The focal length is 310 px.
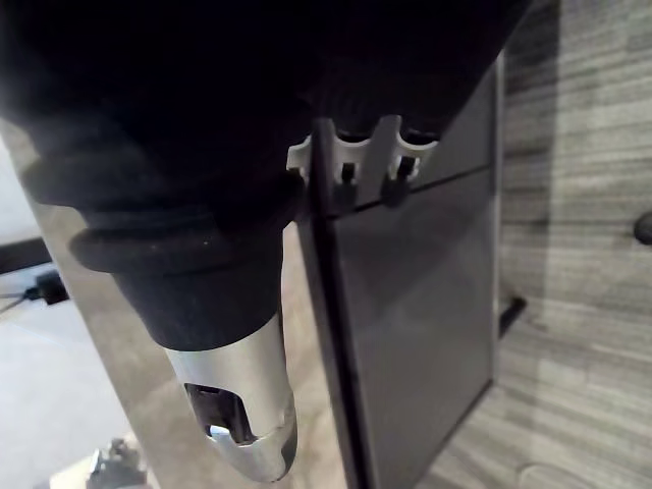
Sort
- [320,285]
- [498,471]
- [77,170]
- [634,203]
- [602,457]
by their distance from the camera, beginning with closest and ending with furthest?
[77,170] < [320,285] < [634,203] < [602,457] < [498,471]

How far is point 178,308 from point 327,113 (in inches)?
2.69

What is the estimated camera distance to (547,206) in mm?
602

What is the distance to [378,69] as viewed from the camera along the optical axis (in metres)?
0.071

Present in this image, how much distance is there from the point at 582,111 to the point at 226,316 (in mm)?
704

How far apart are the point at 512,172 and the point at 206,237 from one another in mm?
726

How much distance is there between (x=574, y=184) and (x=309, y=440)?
62.8 cm

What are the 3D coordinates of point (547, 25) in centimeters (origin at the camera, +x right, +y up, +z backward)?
(38.9, 39.5, -51.5)

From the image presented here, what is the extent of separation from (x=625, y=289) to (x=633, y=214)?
140mm

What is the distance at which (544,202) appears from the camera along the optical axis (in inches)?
23.79

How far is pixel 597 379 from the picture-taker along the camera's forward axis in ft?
2.091

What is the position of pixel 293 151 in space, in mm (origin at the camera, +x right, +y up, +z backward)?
(-10, 43, -124)

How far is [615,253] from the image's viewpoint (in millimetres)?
550

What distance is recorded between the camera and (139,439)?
7.61 inches

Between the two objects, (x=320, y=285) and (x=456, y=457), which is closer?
(x=320, y=285)

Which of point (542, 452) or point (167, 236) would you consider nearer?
point (167, 236)

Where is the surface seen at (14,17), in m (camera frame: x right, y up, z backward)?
(-0.038, 0.030, -0.036)

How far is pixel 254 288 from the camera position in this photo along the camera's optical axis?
67 millimetres

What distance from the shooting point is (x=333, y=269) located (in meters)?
0.292

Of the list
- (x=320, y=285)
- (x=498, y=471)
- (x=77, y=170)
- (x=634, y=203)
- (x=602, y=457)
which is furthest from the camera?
(x=498, y=471)

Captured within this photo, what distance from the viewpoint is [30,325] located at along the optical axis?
1.648ft

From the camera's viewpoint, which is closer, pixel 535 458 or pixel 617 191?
pixel 617 191

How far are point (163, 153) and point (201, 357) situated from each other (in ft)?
0.141
